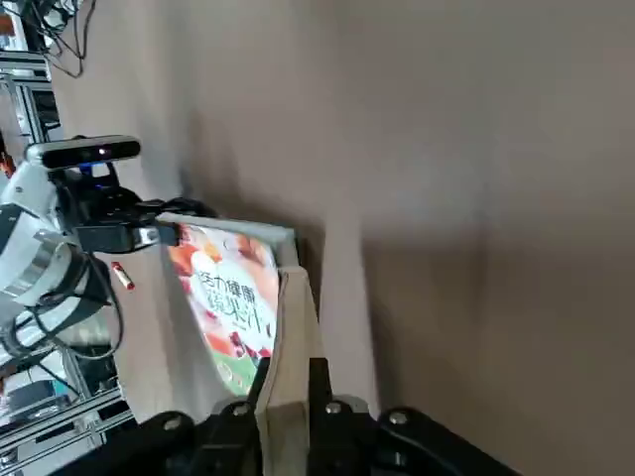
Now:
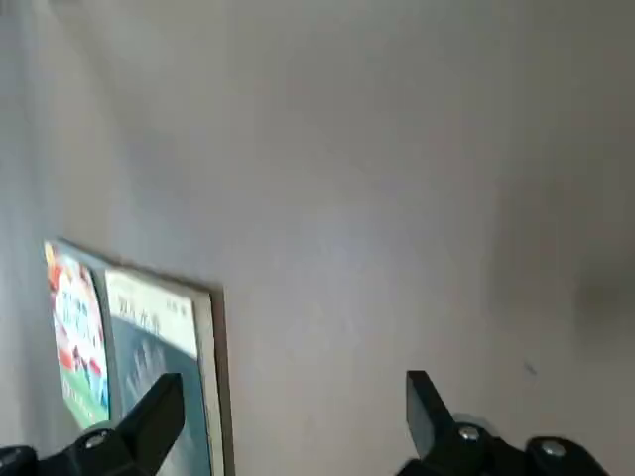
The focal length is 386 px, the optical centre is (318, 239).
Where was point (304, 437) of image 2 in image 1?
out of view
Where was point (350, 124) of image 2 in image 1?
out of view
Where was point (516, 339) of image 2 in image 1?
out of view
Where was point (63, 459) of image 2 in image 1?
on the gripper
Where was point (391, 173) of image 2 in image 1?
out of view
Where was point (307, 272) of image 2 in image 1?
out of view
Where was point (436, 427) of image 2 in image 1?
on the gripper
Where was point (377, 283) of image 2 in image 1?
out of view
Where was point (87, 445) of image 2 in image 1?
on the gripper
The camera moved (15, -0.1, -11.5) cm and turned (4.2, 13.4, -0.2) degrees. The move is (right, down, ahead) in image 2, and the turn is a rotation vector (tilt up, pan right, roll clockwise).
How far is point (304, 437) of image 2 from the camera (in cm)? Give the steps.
In image 1: out of view, so can't triangulate
Estimated depth ≈ 27.6 cm
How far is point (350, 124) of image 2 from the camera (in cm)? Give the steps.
In image 1: out of view, so can't triangulate
Estimated depth ≈ 21.1 cm
